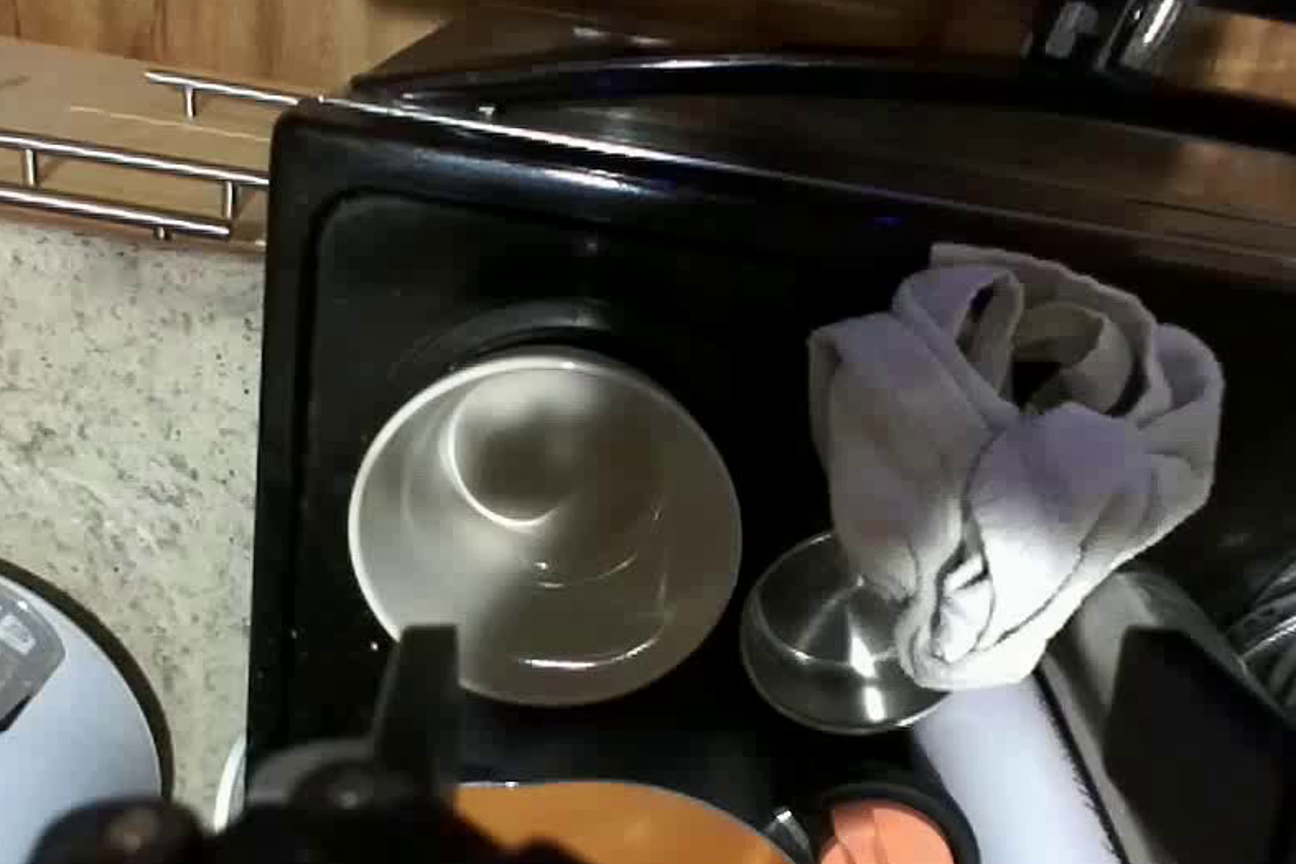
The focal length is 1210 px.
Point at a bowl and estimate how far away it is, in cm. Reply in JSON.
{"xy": [540, 506], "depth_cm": 55.3}
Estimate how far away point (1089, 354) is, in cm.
47.8
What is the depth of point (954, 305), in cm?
47.0
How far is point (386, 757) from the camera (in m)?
0.125
